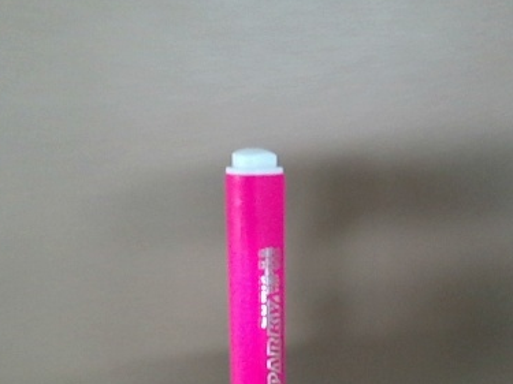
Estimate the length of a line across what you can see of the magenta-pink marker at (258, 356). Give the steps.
True size ≈ 1.5 cm
Edges: (230, 356), (285, 356)
Size in pixels = 285 - 230 = 55 px
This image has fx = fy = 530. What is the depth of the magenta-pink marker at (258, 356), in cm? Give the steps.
Depth = focal length · true size / size in pixels = 530 · 1.5 / 55 = 14.5 cm
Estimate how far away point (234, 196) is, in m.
0.13
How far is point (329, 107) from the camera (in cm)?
19.1
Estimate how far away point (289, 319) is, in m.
0.21
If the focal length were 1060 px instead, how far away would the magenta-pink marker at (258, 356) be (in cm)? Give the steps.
Depth = focal length · true size / size in pixels = 1060 · 1.5 / 55 = 28.9 cm
